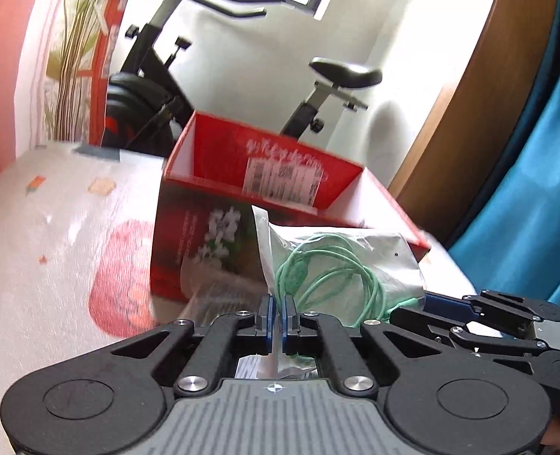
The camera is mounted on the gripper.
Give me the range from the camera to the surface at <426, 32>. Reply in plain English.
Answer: It's about 27.3 inches away.
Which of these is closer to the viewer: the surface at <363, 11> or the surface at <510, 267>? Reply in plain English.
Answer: The surface at <510, 267> is nearer.
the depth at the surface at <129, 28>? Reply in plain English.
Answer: It's roughly 24.0 inches from the lens.
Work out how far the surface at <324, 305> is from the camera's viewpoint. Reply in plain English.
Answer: I'd say 6.7 inches.
